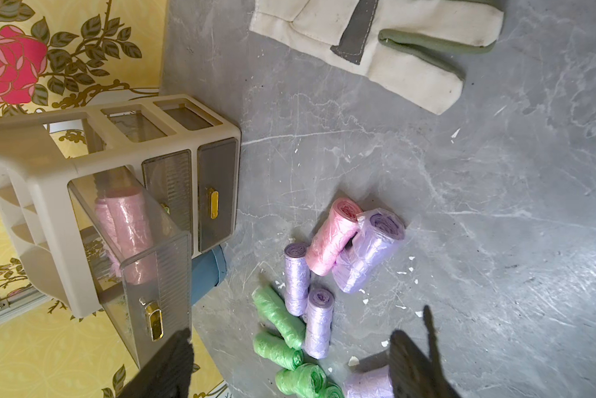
Prompt: If the gold handle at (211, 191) rolls and bumps the crinkled pink roll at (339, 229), does the crinkled pink roll get pushed right or left as the camera sees it?
Response: right

Prompt: Reading the objects left to right like words in a sentence, does the crinkled pink roll come before or after the gold handle?
Response: after

